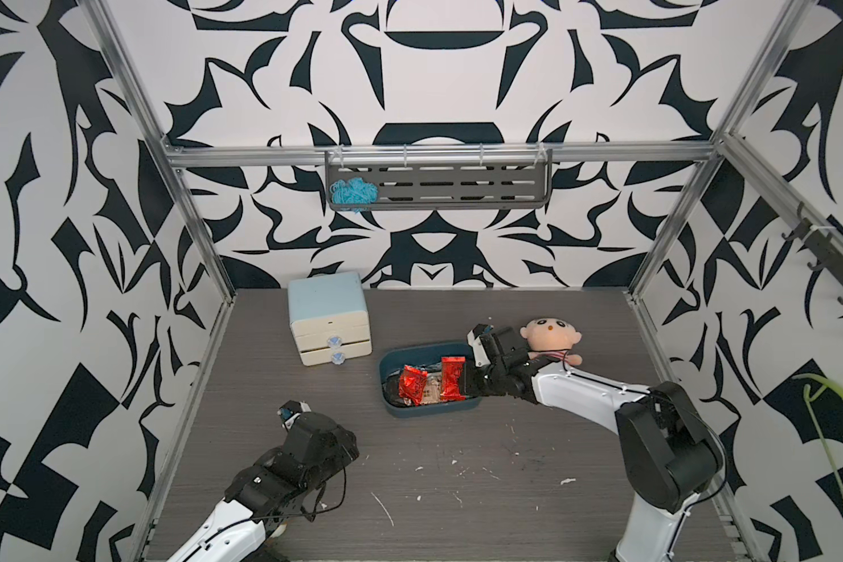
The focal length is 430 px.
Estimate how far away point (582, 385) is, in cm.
60.8
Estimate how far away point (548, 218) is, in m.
1.09
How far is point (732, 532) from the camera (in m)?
0.84
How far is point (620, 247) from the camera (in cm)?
115.3
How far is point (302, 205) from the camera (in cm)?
105.5
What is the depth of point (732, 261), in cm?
90.7
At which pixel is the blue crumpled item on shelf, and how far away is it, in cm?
(356, 192), 92.0 cm
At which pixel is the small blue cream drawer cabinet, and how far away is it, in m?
(328, 317), 0.967 m
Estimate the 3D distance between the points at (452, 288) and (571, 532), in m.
0.70
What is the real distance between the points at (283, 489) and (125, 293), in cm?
55.0
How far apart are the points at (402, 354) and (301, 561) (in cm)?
46.3
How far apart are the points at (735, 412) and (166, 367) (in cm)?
124.7
